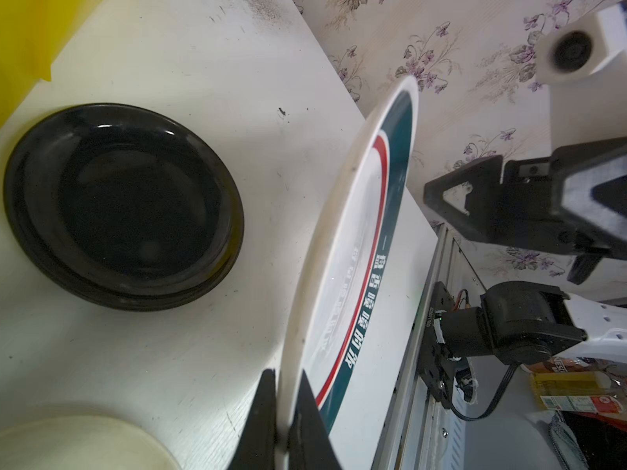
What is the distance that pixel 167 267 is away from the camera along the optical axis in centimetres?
18.0

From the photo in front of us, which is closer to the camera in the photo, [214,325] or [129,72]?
[214,325]

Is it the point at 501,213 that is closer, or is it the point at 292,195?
the point at 501,213

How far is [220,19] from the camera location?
34.5 cm

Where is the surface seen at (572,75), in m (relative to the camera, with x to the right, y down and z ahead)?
(0.165, -0.096, 0.189)

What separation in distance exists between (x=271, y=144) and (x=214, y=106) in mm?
78

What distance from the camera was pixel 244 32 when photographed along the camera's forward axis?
1.234 ft

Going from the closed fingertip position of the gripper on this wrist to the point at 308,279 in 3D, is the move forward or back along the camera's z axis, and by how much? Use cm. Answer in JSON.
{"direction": "back", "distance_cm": 2.5}

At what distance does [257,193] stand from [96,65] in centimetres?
17.0

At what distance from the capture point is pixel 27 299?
0.128 metres

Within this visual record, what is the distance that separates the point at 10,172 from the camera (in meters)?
0.126

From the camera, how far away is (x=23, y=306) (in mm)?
126

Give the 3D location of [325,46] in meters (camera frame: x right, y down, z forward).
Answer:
(0.025, -0.425, 0.639)

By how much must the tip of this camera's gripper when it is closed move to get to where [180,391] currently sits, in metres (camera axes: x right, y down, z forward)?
(-0.076, 0.046, 0.072)

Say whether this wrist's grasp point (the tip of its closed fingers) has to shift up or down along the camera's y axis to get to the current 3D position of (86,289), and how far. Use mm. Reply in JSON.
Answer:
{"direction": "up", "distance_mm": 21}

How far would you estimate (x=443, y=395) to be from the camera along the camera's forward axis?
37.2 cm

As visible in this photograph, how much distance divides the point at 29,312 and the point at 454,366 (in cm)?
48.8

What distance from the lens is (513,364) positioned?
14.65 inches

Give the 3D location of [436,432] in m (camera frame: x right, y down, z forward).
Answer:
(0.150, 0.230, 0.350)

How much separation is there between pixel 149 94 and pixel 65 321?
19.0 centimetres

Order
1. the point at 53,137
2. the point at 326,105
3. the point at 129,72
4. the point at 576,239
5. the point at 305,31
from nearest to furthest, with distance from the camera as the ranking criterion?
1. the point at 53,137
2. the point at 576,239
3. the point at 129,72
4. the point at 326,105
5. the point at 305,31

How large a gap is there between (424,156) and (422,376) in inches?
18.29

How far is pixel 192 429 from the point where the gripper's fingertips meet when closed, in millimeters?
117

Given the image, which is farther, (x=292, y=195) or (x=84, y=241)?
(x=292, y=195)

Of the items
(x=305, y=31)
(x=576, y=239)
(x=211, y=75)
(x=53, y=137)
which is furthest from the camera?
(x=305, y=31)

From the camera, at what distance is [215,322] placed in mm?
198

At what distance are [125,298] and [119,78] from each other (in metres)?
0.184
